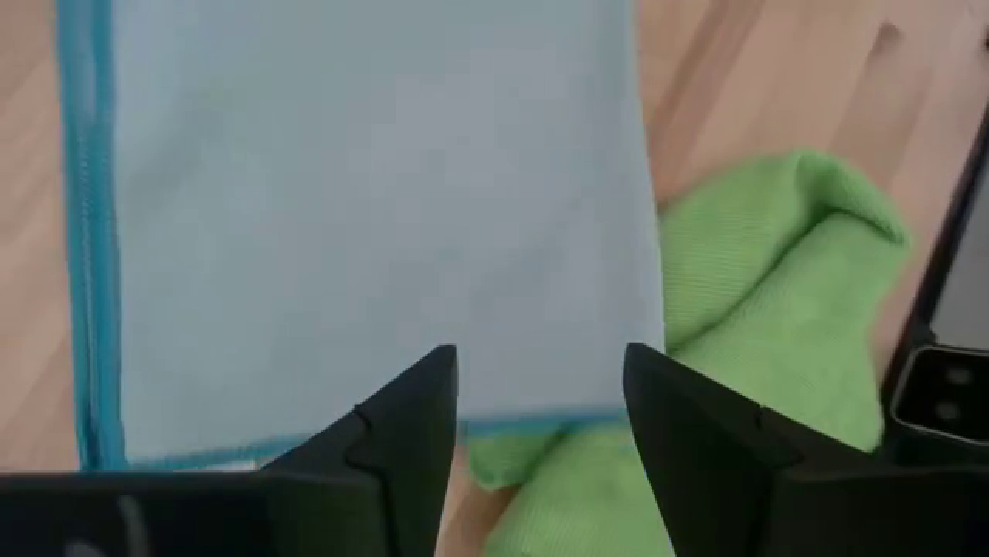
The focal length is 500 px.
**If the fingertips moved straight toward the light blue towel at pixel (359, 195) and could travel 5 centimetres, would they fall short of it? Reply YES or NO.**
YES

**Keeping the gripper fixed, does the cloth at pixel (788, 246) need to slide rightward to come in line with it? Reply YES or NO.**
NO

